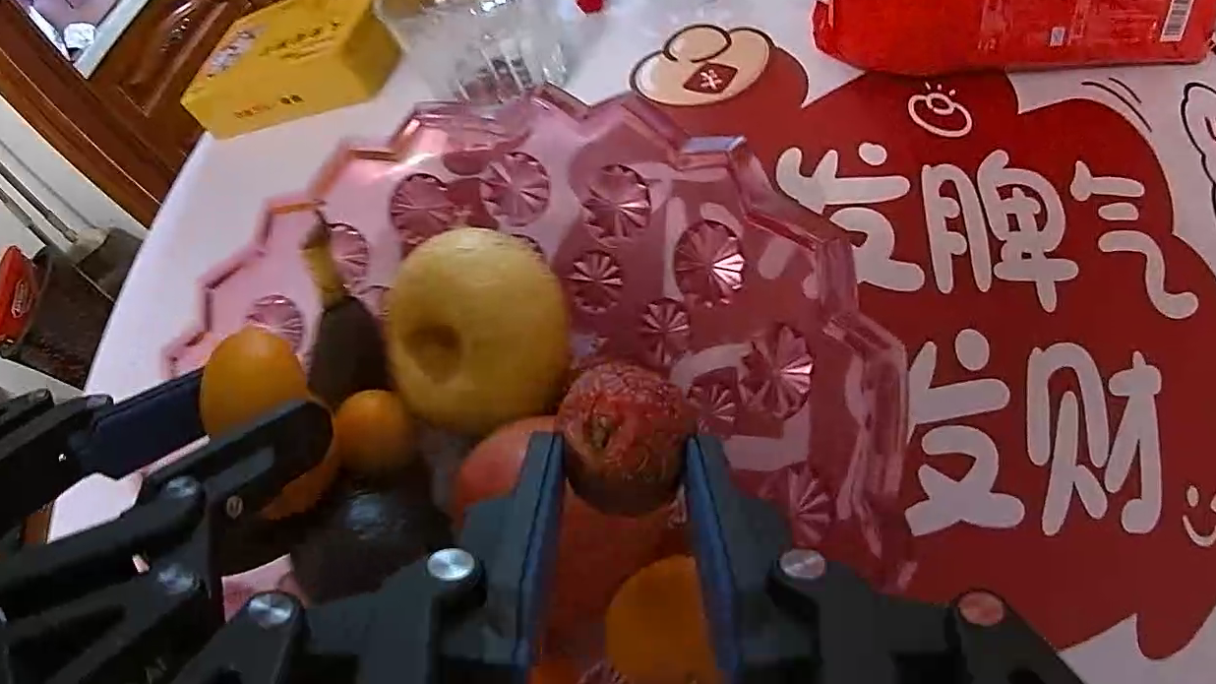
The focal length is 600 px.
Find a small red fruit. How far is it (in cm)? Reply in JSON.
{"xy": [623, 421], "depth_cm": 11.4}
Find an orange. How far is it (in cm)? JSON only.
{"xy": [656, 625], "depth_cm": 12.1}
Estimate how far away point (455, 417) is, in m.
0.186
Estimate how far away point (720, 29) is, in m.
0.316
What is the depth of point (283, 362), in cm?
13.7
